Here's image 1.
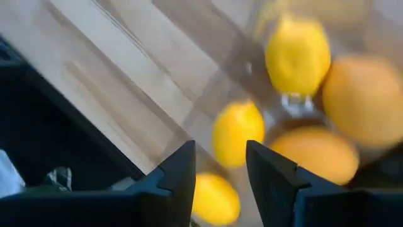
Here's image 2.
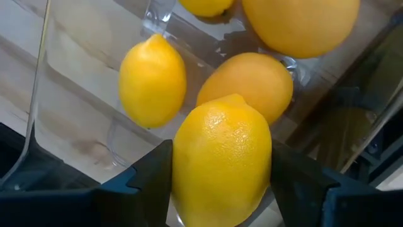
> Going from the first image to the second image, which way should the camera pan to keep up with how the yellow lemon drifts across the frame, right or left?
Left.
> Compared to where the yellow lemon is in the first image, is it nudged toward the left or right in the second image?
Left.
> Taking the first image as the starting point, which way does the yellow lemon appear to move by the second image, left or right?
Left.
